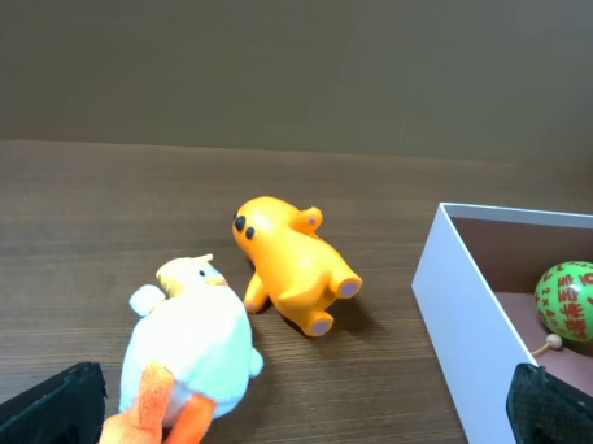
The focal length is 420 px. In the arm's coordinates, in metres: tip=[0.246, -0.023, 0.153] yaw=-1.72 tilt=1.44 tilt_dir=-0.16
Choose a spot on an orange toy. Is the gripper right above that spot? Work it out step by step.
Orange toy: at (302, 277)
Where the gripper would land: below the image
Gap right in the image ≈ 0.009 m
Gap up in the image ≈ 0.176 m
Image right, in the arm's axes = (cos(yaw), sin(yaw)) = (cos(-1.72), sin(-1.72)) = (-0.149, -0.989)
Image up, in the arm's axes = (-sin(yaw), cos(yaw)) = (0.989, -0.149)
Move = gap right · image right + gap up · image up = 0.009 · (-0.149, -0.989) + 0.176 · (0.989, -0.149) = (0.173, -0.035) m
Target = tip + move = (0.246, -0.023) + (0.173, -0.035) = (0.419, -0.058) m
Length of the move = √(0.173² + (-0.035)²) = 0.177 m
Lined up (within 0.02 m)? 0.177 ≥ 0.02, so no
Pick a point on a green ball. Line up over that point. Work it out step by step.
Green ball: at (580, 291)
Where the gripper would land: below the image
Gap right in the image ≈ 0.226 m
Gap up in the image ≈ 0.187 m
Image right, in the arm's axes = (cos(yaw), sin(yaw)) = (cos(-1.72), sin(-1.72)) = (-0.149, -0.989)
Image up, in the arm's axes = (-sin(yaw), cos(yaw)) = (0.989, -0.149)
Move = gap right · image right + gap up · image up = 0.226 · (-0.149, -0.989) + 0.187 · (0.989, -0.149) = (0.151, -0.251) m
Target = tip + move = (0.246, -0.023) + (0.151, -0.251) = (0.397, -0.274) m
Length of the move = √(0.151² + (-0.251)²) = 0.293 m
Already lined up (within 0.02 m)? 0.293 ≥ 0.02, so no
